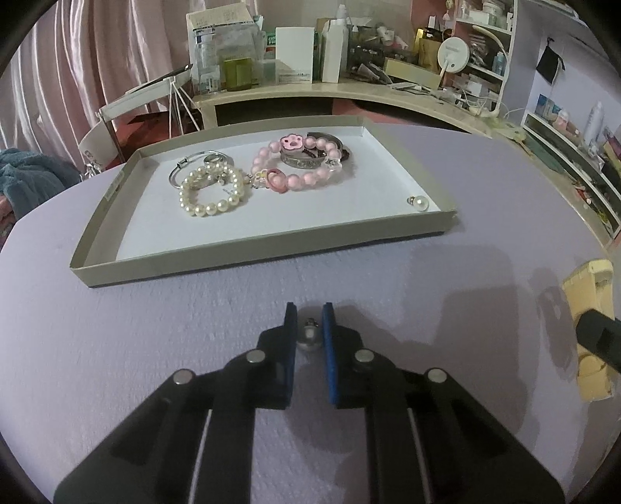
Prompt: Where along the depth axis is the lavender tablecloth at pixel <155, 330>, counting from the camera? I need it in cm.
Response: Looks like 11.7 cm.

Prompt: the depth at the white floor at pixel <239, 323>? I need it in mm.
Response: 124 mm from the camera.

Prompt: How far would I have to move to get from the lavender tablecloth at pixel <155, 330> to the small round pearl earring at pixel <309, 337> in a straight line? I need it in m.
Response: Close to 0.093 m.

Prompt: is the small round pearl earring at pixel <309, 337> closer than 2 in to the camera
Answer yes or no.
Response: no

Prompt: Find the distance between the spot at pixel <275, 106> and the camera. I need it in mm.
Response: Estimated at 591 mm.

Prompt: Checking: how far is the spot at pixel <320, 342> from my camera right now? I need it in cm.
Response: Depth: 11.3 cm.

